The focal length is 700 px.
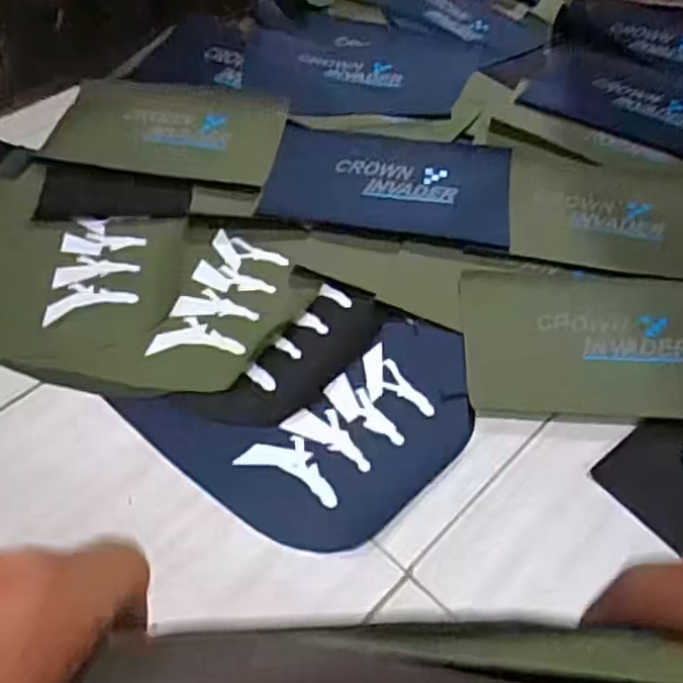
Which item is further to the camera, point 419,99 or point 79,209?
point 419,99

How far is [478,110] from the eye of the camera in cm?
101.5

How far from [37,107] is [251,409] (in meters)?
0.614

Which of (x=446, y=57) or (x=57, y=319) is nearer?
(x=57, y=319)

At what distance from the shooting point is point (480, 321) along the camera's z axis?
0.807m

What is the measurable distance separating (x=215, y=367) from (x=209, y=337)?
4.1 cm

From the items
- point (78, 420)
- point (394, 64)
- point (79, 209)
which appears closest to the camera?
point (78, 420)

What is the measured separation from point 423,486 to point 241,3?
830 mm

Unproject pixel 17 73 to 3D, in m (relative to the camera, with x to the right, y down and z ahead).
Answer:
(-0.456, -0.378, 0.989)

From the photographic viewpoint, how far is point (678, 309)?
770 millimetres

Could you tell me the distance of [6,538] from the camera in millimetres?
592

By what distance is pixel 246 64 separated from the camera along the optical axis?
107.8 centimetres

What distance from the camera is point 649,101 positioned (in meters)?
1.033

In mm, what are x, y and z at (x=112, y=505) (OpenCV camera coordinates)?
(-206, 148, 631)

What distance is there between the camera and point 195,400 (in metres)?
0.716

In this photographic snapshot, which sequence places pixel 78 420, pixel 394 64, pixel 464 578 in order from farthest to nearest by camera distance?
pixel 394 64 > pixel 78 420 > pixel 464 578

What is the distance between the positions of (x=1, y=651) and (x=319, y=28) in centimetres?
118.1

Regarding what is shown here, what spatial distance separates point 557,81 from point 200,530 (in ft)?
2.877

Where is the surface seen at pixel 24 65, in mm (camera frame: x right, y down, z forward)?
(-447, -390, 991)

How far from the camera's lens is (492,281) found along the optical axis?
0.823 metres

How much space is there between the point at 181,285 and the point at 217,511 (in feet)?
0.951

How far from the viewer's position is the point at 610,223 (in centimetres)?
89.9
